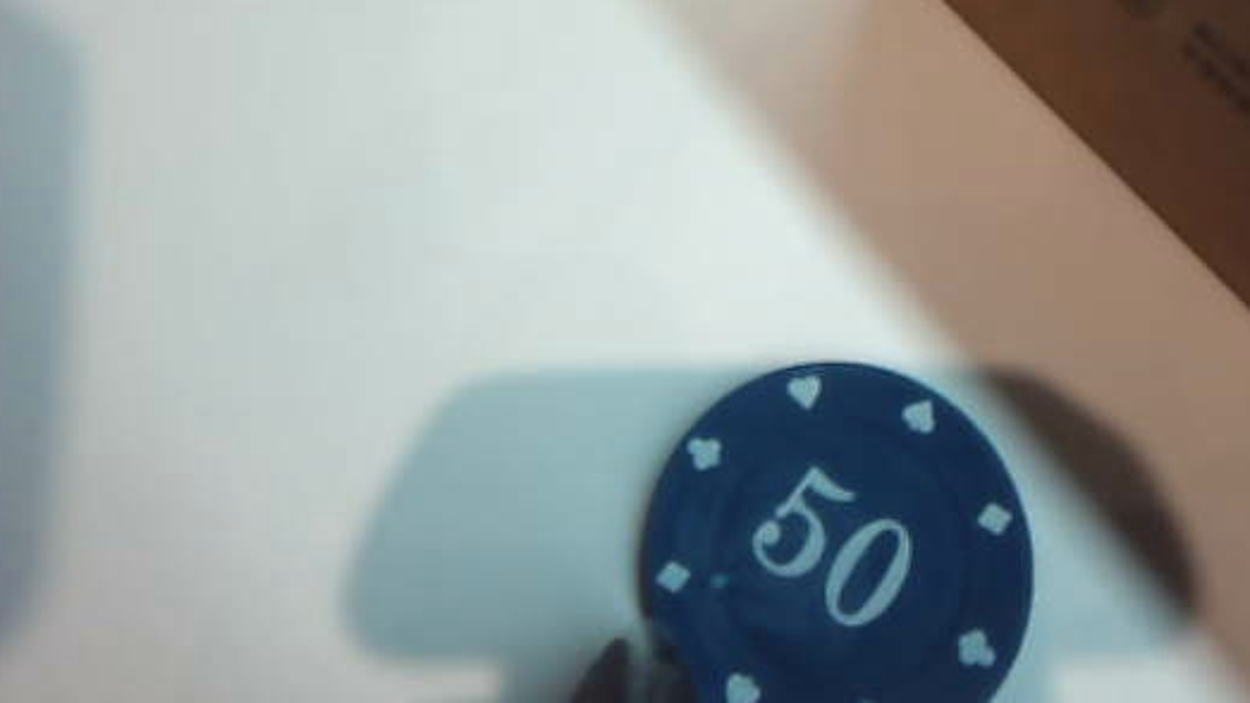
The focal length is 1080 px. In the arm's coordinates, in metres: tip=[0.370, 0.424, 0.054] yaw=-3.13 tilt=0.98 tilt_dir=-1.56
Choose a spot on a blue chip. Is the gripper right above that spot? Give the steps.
Blue chip: pixel (837, 560)
Where the gripper would land: (649, 651)
Gap right in the image: about 0.018 m
Gap up in the image: about 0.008 m
Image right, in the arm's axes = (cos(yaw), sin(yaw)) = (cos(-3.13), sin(-3.13)) = (-1.000, -0.012)
Image up, in the arm's axes = (-sin(yaw), cos(yaw)) = (0.012, -1.000)
Move = gap right * image right + gap up * image up = 0.018 * (-1.000, -0.012) + 0.008 * (0.012, -1.000) = (-0.018, -0.008) m
Goal = tip + move = (0.370, 0.424) + (-0.018, -0.008) = (0.352, 0.416) m
Length of the move = sqrt((-0.018)^2 + (-0.008)^2) = 0.01970 m
Lined up (within 0.02 m)? 0.01970 < 0.02, so yes
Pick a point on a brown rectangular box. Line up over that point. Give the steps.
Brown rectangular box: pixel (1232, 10)
Where the gripper would land: (649, 651)
Gap right in the image: about 0.051 m
Gap up in the image: about 0.051 m
Image right, in the arm's axes = (cos(yaw), sin(yaw)) = (cos(-3.13), sin(-3.13)) = (-1.000, -0.012)
Image up, in the arm's axes = (-sin(yaw), cos(yaw)) = (0.012, -1.000)
Move = gap right * image right + gap up * image up = 0.051 * (-1.000, -0.012) + 0.051 * (0.012, -1.000) = (-0.050, -0.052) m
Goal = tip + move = (0.370, 0.424) + (-0.050, -0.052) = (0.320, 0.372) m
Length of the move = sqrt((-0.050)^2 + (-0.052)^2) = 0.072 m
Lined up before the move (within 0.02 m)? 0.072 >= 0.02, so no
